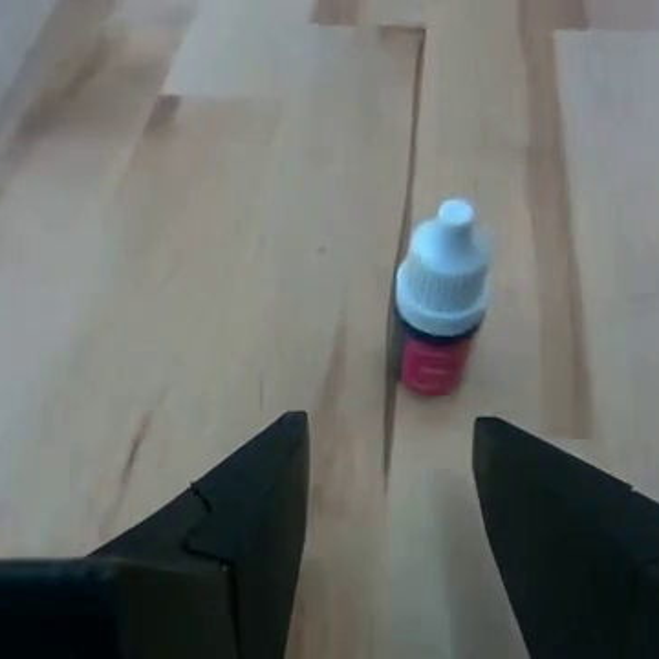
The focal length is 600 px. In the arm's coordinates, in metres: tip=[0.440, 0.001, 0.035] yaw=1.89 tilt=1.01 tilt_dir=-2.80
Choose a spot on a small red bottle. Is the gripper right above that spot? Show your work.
Small red bottle: pixel (443, 301)
Where the gripper would land: (389, 482)
Offset right in the image ≈ 0.009 m
Offset up in the image ≈ 0.019 m
Image right, in the arm's axes = (cos(yaw), sin(yaw)) = (cos(1.89), sin(1.89)) = (-0.314, 0.949)
Image up, in the arm's axes = (-sin(yaw), cos(yaw)) = (-0.949, -0.314)
Move = offset right · image right + offset up · image up = 0.009 · (-0.314, 0.949) + 0.019 · (-0.949, -0.314) = (-0.021, 0.003) m
Target = tip + move = (0.440, 0.001) + (-0.021, 0.003) = (0.419, 0.004) m
Distance to move = √((-0.021)² + 0.003²) = 0.021 m
Lined up (within 0.02 m)? 0.021 ≥ 0.02, so no
